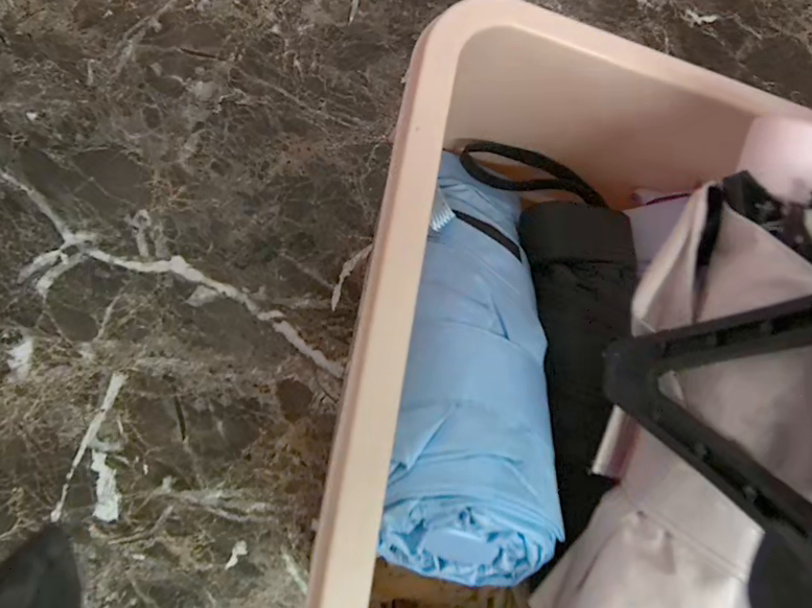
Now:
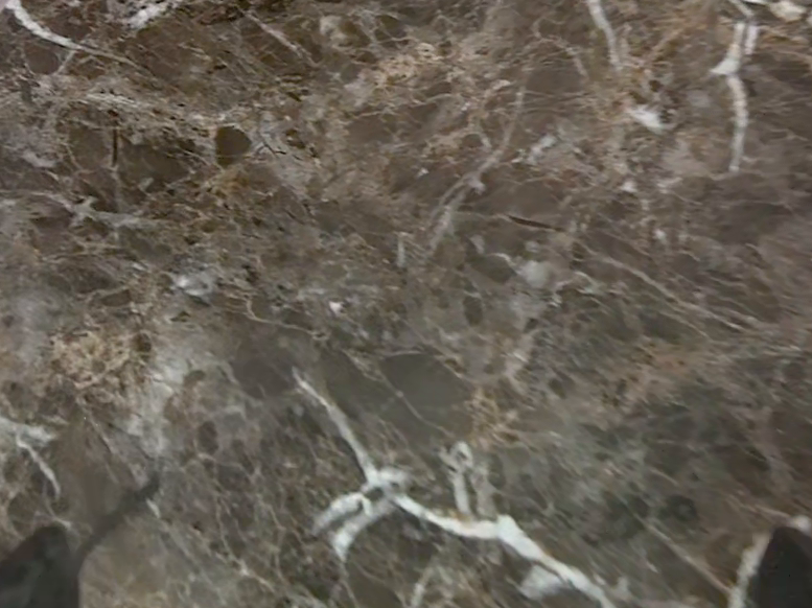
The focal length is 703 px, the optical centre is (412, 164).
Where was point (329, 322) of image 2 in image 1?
[27, 128]
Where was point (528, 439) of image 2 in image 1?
[194, 204]
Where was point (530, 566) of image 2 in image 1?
[195, 286]
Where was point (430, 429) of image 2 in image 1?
[116, 202]
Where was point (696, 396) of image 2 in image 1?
[317, 170]
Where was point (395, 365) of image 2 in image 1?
[86, 158]
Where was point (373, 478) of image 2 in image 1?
[69, 239]
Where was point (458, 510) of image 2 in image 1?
[140, 255]
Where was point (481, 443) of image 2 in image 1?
[158, 209]
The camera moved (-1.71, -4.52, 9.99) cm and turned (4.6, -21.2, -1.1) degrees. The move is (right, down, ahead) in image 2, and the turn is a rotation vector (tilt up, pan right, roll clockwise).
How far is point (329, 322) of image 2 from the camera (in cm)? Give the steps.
Same point in image 1: (27, 128)
Lens distortion: small, but non-square pixels can throw off triangulation
Depth ≈ 26.3 cm
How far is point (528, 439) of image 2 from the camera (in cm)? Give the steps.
Same point in image 1: (194, 204)
Lens distortion: small, but non-square pixels can throw off triangulation
Depth ≈ 24.4 cm
